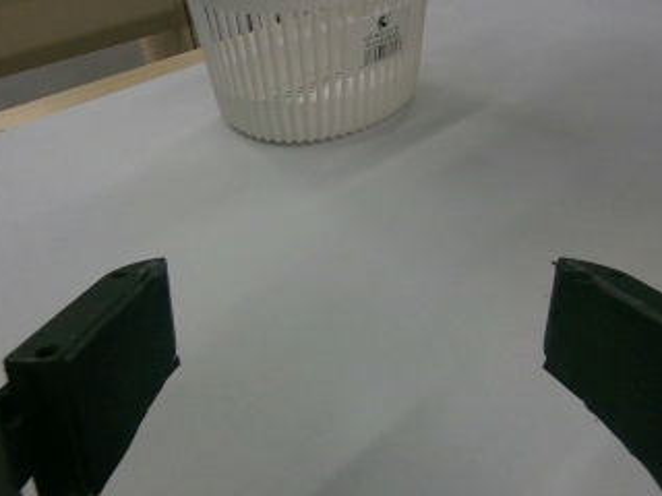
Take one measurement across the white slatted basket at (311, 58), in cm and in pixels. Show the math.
True span ≈ 13.5 cm
Edge pixels: (209, 71), (416, 71)
Span in pixels = 416 - 209 = 207 px
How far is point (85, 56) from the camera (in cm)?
163.1
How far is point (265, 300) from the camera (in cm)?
20.6
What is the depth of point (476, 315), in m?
0.193
